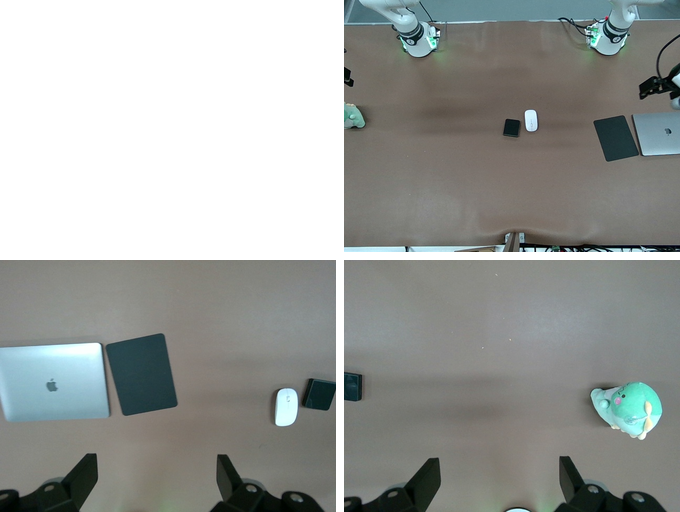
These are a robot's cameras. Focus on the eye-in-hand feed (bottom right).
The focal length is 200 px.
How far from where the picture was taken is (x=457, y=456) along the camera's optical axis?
25.92 inches

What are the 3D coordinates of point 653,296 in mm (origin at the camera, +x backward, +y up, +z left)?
(-557, 250, -389)

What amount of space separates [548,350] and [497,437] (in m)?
0.311

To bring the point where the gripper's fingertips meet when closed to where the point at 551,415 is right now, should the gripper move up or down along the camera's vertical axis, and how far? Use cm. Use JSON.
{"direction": "down", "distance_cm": 2.9}

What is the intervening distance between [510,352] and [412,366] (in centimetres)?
29.9

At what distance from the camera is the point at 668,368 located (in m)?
0.592

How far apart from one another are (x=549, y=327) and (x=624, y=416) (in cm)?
30.5

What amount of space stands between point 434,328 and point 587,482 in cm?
68.5

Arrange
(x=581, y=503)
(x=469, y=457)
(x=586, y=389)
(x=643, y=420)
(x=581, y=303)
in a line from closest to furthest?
(x=581, y=503) < (x=643, y=420) < (x=581, y=303) < (x=586, y=389) < (x=469, y=457)

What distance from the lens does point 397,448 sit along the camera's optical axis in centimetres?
65.9

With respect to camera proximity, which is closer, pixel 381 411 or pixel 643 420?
pixel 643 420

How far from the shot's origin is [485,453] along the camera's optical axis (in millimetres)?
654

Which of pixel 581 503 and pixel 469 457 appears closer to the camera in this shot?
pixel 581 503

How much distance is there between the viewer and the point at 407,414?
63.6cm

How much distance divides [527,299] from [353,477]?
809 mm

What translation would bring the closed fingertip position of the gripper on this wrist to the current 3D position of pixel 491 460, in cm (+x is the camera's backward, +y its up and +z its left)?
(-49.5, -18.1, 5.9)

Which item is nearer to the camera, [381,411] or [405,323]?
[405,323]

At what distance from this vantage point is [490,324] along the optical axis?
0.582 metres

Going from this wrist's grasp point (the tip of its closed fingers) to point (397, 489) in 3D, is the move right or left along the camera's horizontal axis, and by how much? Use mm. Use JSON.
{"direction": "left", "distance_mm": 51}

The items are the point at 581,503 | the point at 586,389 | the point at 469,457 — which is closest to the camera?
the point at 581,503

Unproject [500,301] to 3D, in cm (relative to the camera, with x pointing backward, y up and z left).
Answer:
(-57.0, 24.1, 3.7)

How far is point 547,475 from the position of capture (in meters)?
0.665

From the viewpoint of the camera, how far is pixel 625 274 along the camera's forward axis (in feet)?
1.800

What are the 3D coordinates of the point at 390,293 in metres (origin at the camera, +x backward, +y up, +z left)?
(-0.572, 0.266, 0.349)

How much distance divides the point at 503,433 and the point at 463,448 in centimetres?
13.7

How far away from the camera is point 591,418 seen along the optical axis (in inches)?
24.63

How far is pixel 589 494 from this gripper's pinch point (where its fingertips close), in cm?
8.1
